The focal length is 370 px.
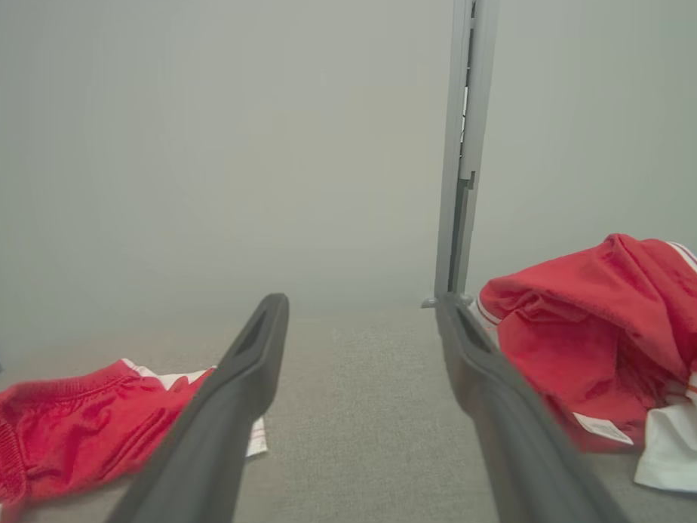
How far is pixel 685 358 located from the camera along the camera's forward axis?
0.222 m

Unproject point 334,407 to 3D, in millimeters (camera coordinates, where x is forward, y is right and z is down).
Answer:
(295, -11, 118)

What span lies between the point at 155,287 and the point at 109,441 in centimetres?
53.8

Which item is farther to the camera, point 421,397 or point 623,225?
point 623,225

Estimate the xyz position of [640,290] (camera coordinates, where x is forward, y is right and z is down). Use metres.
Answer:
(0.235, 0.200, 0.019)

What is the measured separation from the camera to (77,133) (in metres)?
0.622

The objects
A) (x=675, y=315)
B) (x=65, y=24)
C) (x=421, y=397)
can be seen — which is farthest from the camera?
(x=65, y=24)

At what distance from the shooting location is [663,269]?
0.812 ft

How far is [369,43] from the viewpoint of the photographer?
1.965ft

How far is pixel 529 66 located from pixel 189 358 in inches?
26.84

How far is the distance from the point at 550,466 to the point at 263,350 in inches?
2.34

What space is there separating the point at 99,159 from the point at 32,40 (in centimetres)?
19.1

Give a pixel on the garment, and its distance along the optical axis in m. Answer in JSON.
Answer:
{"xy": [610, 321], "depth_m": 0.240}

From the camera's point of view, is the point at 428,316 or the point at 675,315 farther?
the point at 428,316

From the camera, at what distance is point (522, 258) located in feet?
2.431

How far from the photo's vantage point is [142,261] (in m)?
0.706

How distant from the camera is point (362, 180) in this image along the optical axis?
0.673 metres

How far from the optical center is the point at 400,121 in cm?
64.2
